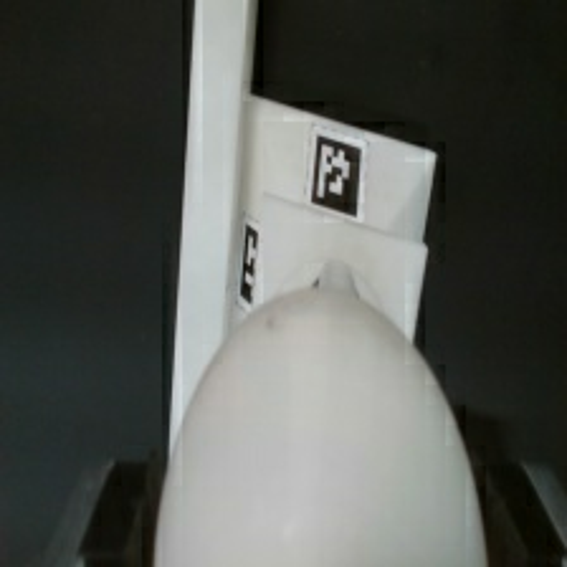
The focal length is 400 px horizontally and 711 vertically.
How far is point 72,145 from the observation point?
19.7 cm

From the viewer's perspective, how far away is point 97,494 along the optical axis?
0.250 ft

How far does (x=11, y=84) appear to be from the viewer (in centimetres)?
19.5

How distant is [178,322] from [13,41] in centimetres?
11.3

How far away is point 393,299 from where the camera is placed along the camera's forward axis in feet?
0.439

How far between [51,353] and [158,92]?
10.0 centimetres

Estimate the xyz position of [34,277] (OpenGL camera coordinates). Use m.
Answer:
(-0.132, 0.001, -0.209)

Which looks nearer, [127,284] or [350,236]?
[350,236]

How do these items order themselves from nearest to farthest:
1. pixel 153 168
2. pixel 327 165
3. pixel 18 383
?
pixel 327 165
pixel 153 168
pixel 18 383

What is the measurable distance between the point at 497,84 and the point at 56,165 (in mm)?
211

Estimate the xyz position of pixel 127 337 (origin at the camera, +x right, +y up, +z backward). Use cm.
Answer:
(-8.4, -1.7, -21.1)

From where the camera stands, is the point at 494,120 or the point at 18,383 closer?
the point at 494,120

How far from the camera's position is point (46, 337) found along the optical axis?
0.702 feet

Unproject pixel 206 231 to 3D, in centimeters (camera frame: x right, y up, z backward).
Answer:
(-3.5, 1.1, -17.0)

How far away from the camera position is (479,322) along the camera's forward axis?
0.651ft

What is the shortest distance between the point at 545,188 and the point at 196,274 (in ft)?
0.532

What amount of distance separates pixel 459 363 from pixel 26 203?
0.734 ft

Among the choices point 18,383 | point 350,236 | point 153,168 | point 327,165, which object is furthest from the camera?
point 18,383

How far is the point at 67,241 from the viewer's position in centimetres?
20.5

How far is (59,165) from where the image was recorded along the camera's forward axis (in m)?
0.199

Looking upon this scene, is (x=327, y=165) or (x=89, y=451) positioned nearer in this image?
(x=327, y=165)

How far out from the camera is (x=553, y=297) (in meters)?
0.195

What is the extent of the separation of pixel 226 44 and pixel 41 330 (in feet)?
0.452
